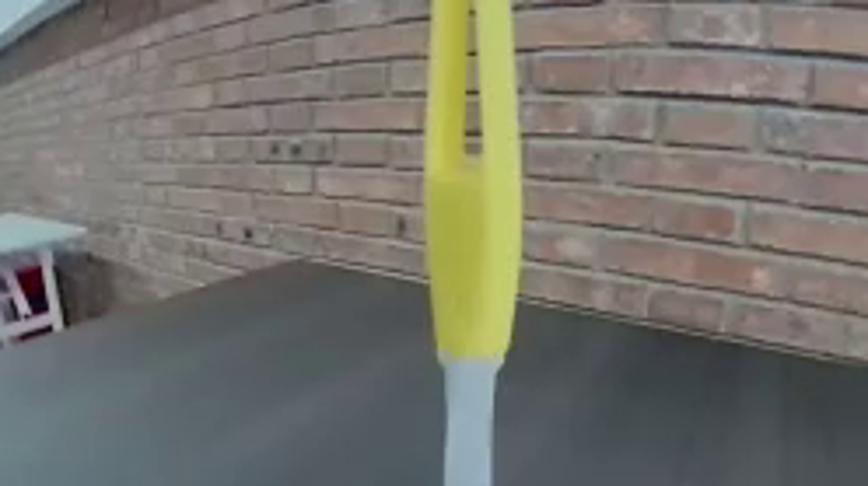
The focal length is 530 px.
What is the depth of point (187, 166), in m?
1.138
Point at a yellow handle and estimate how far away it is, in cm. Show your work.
Pixel: (474, 204)
Opposite edges: (428, 132), (516, 132)
Apparent size = 516 − 428 = 88 px
Physical size ≈ 1.7 cm
Distance from the camera = focal length × physical size ÷ apparent size = 530 × 1.7 ÷ 88 = 10.2 cm
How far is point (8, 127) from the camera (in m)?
1.827
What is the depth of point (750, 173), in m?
0.583
